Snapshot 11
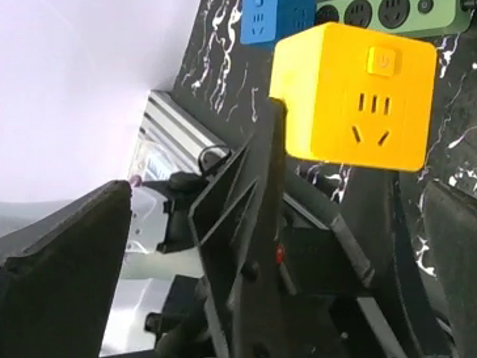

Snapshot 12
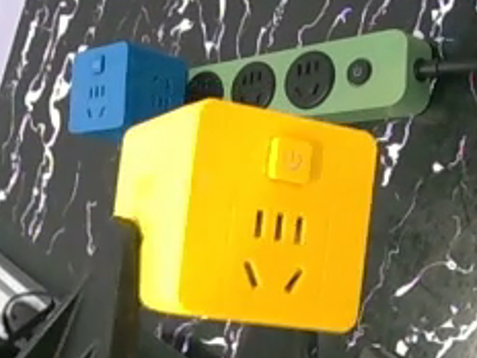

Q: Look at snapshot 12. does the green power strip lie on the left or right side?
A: Right
